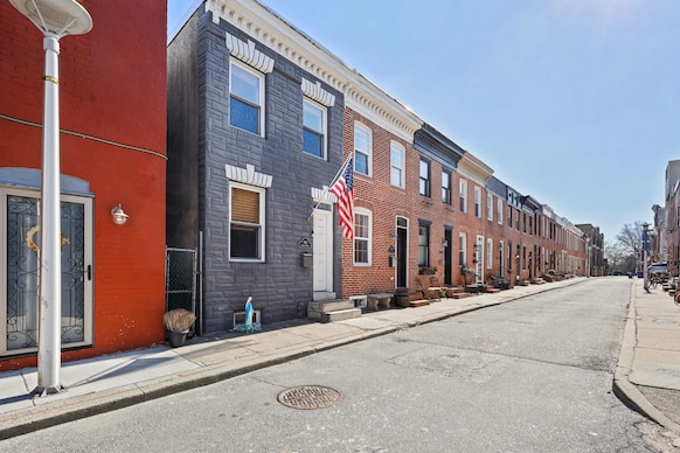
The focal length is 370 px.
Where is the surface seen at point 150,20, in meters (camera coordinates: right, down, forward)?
(-3.69, -4.01, 7.11)

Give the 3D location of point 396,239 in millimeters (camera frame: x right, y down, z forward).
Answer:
(2206, 531, 14422)

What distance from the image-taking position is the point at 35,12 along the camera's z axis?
4.40m

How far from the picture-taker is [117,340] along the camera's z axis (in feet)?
20.4

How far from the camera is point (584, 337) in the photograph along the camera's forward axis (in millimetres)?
8851

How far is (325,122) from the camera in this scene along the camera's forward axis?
11385 mm

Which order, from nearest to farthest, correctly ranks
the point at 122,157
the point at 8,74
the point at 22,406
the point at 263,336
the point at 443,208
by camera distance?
1. the point at 22,406
2. the point at 8,74
3. the point at 122,157
4. the point at 263,336
5. the point at 443,208

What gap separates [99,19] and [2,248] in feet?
13.7

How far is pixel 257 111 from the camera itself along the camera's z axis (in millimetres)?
9330

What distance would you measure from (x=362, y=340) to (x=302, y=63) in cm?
766

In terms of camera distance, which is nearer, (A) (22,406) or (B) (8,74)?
(A) (22,406)

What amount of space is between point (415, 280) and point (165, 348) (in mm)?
10767

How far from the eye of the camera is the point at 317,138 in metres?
11.1

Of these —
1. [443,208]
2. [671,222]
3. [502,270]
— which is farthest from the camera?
[671,222]

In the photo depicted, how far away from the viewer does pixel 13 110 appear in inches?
211

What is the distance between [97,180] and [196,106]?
2967 mm

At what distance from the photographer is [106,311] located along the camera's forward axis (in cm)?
609

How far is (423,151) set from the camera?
653 inches

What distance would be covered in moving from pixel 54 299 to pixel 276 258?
5289 millimetres

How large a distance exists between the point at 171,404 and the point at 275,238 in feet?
17.1

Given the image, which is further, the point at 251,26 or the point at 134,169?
the point at 251,26

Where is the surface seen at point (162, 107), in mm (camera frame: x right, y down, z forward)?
(-3512, -2349, 7218)

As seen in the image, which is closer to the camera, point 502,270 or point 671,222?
point 502,270
